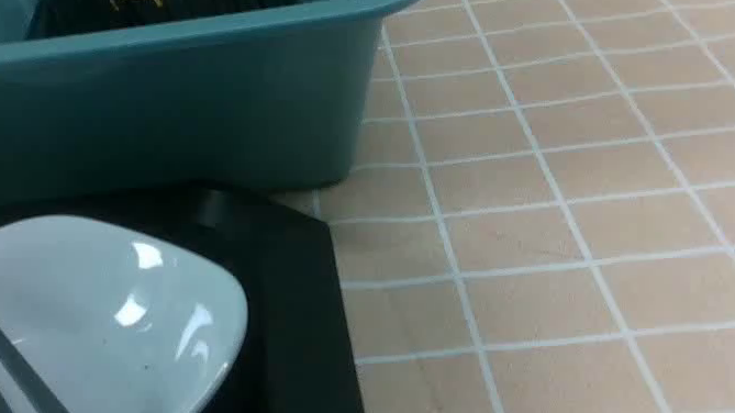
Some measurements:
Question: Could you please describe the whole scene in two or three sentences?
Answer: A teal plastic bin sits at the upper left on a tan surface with a grid of pale lines. In front of it is a flat black object, with a glossy, pale, rounded dish-like object at the lower left. The right side of the surface is empty.

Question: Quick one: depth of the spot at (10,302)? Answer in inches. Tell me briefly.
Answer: The camera is 11.9 inches from the spot at (10,302).

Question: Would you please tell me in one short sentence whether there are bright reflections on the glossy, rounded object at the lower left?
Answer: Yes, it has several bright reflections.

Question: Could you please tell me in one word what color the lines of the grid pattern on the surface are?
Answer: White

